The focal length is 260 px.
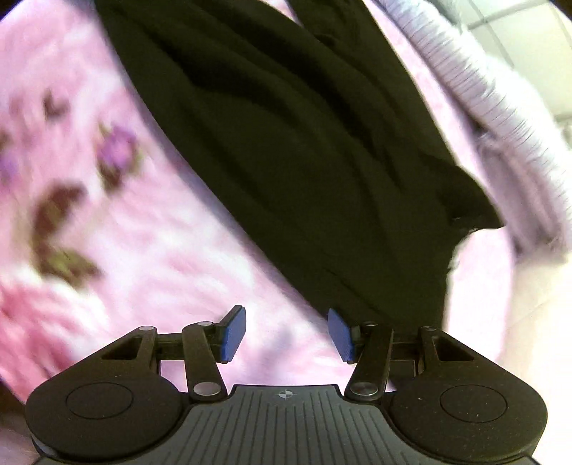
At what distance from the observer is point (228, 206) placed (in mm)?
214

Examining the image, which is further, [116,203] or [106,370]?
[116,203]

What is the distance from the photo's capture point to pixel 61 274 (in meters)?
0.154

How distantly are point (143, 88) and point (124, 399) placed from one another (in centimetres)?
24.0

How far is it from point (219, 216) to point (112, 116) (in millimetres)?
134

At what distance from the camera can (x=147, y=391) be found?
5.1 centimetres

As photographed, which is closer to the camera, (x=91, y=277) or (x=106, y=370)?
(x=106, y=370)

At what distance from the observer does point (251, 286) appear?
219mm

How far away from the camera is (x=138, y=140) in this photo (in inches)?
7.41

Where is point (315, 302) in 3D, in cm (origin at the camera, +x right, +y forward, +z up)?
(3.2, 24.4, -5.4)

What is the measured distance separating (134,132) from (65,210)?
0.087 metres

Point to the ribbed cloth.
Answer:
(501,118)

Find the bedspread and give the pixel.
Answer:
[125, 222]

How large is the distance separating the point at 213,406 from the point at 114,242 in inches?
6.79

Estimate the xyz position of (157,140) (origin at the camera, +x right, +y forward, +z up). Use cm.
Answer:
(-10.4, 19.6, 8.7)

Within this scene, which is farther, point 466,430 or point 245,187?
point 245,187

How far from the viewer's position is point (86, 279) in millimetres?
163

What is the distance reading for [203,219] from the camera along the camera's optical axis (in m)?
0.207

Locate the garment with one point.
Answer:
(304, 161)

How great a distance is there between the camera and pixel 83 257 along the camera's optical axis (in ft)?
0.537
